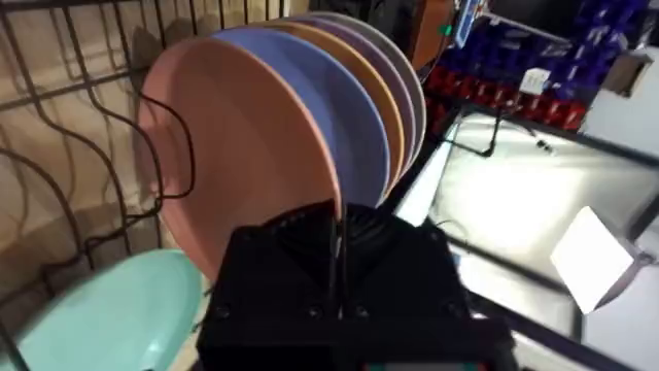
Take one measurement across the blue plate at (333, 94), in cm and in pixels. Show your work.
Actual span ~ 12.4 cm
Edges: (262, 29), (386, 184)
Span in the image = sqrt((386 - 262)**2 + (184 - 29)**2) = 198 px
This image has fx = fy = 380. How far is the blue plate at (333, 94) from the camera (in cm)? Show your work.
Depth = focal length * actual span / span in the image = 380 * 12.4 / 198 = 23.8 cm
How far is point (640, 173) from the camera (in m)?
2.17
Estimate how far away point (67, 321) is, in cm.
25.4
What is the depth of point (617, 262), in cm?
198.5
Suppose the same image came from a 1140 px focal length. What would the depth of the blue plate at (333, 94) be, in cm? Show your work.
Depth = focal length * actual span / span in the image = 1140 * 12.4 / 198 = 71.4 cm
